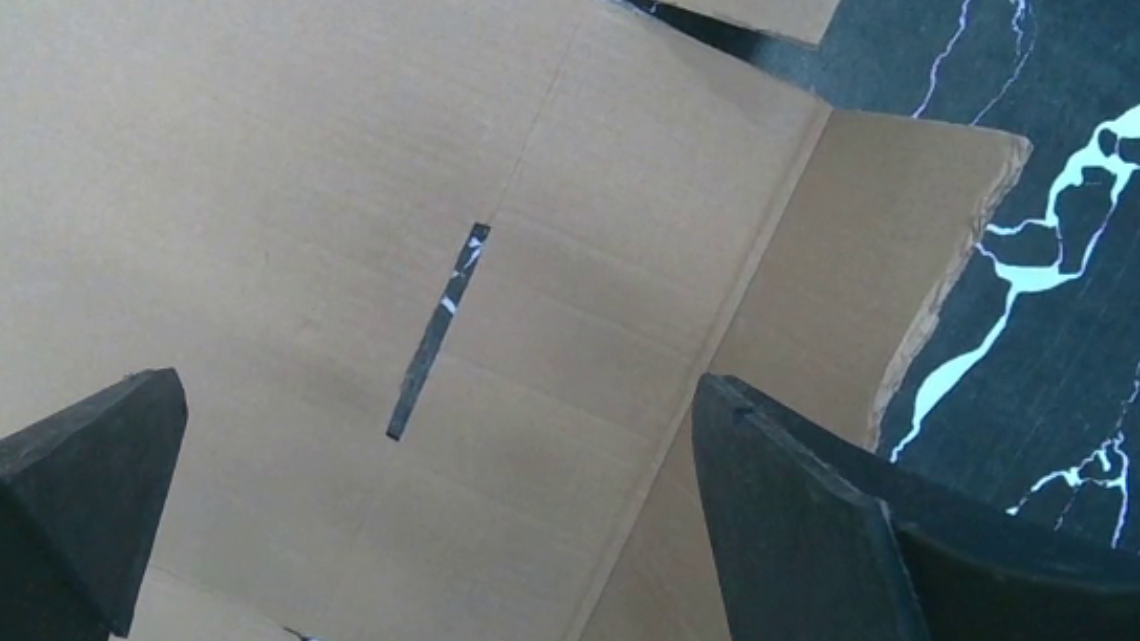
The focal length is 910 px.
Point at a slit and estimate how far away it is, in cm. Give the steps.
Location: (418, 371)
Endpoints: (390, 436), (482, 224)
Span in pixels = sqrt((482 - 390)^2 + (436 - 224)^2) = 231 px
Actual span ≈ 5.9 cm
Depth = focal length * actual span / span in pixels = 910 * 5.9 / 231 = 23.2 cm
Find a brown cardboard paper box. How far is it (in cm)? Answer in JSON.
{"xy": [89, 72], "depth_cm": 22.4}
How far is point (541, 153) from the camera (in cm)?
22.1
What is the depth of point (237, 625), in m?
0.242
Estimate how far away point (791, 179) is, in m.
0.219
